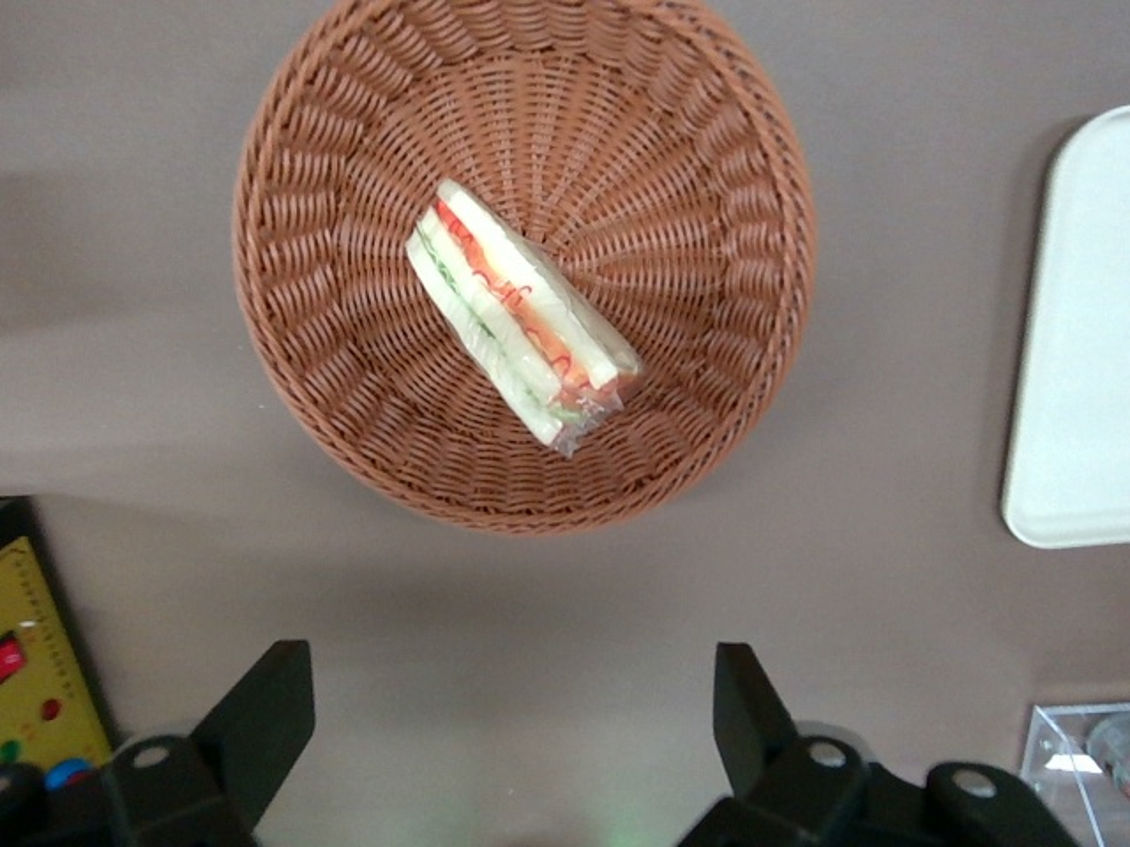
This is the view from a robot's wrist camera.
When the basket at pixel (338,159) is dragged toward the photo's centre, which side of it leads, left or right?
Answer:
right
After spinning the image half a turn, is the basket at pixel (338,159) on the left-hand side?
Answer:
no
